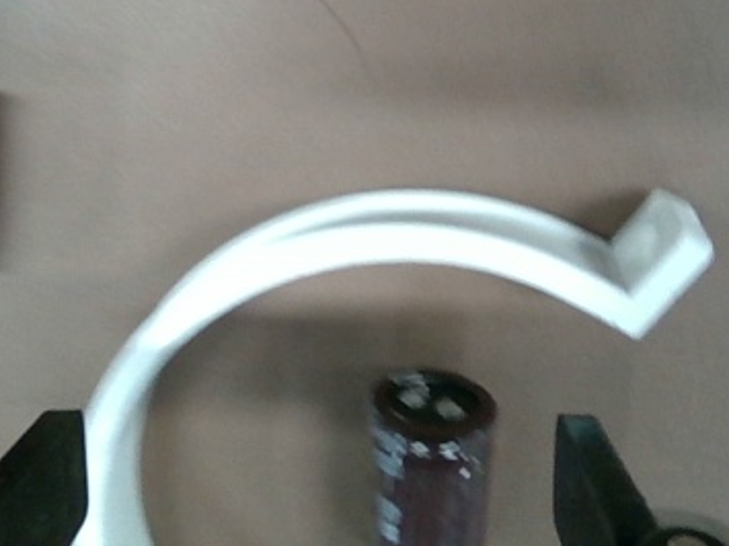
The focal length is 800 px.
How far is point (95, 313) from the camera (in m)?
0.200
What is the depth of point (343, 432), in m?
0.204
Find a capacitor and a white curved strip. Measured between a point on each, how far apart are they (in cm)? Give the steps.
Capacitor: at (426, 497), depth ≈ 17.9 cm
White curved strip: at (325, 241), depth ≈ 16.7 cm
Difference in the image plane ≈ 6.3 cm
Depth difference = 17.9 − 16.7 = 1.2 cm
Distance = √(difference in the image plane² + depth difference²) = √(6.3² + 1.2²) = 6.4 cm
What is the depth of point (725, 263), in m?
0.188
